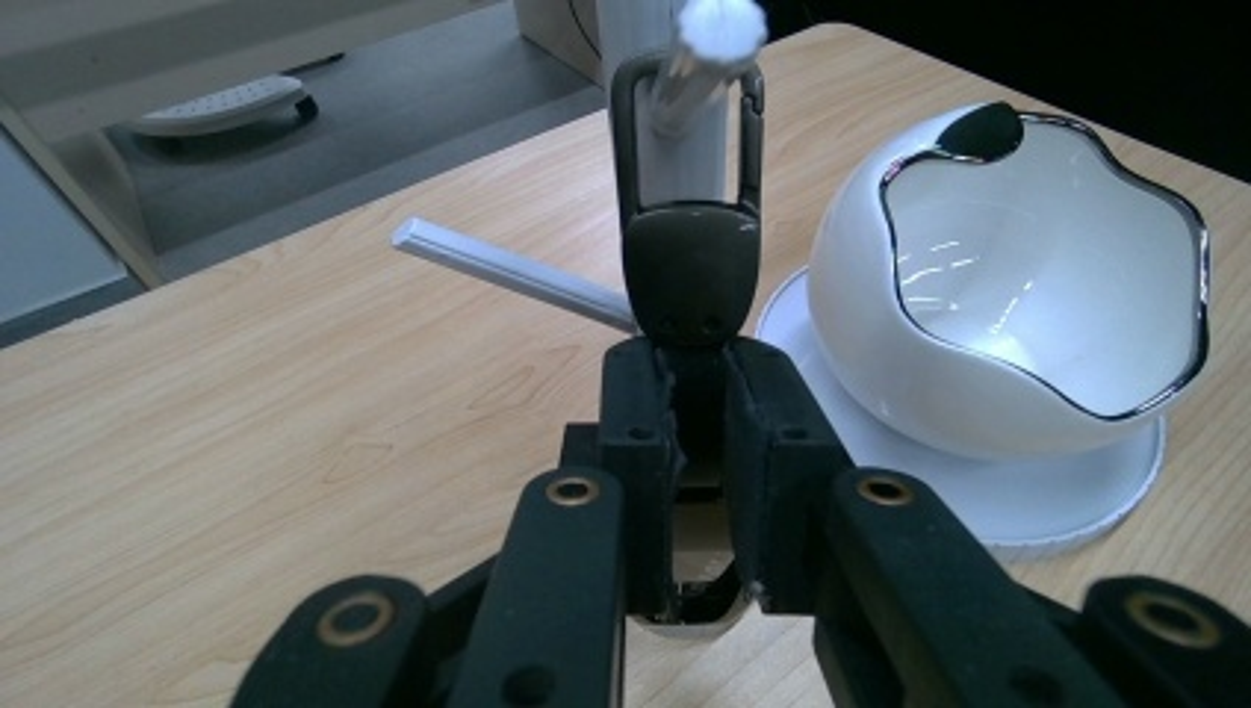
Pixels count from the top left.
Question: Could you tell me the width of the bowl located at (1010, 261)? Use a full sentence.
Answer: Width-wise, the bowl located at (1010, 261) comes in at 135mm.

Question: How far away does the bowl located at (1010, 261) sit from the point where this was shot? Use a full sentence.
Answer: In camera coordinates, the bowl located at (1010, 261) has a depth of 273mm.

